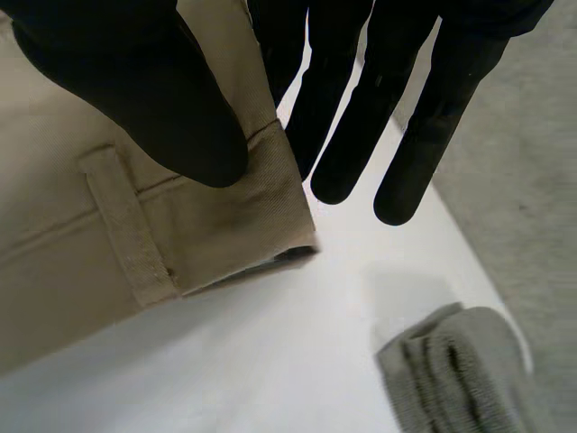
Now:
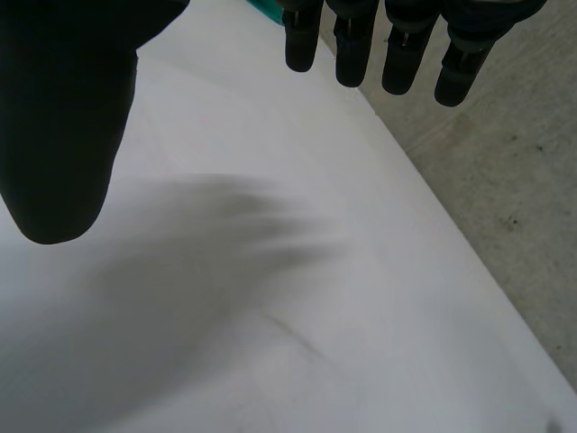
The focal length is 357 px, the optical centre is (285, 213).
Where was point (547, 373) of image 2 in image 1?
[451, 241]
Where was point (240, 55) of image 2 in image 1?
out of view
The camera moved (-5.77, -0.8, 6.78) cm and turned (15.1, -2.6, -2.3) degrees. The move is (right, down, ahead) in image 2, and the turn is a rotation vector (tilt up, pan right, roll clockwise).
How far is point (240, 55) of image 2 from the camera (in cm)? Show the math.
Same point in image 1: out of view, so can't triangulate
Depth ≈ 39.4 cm
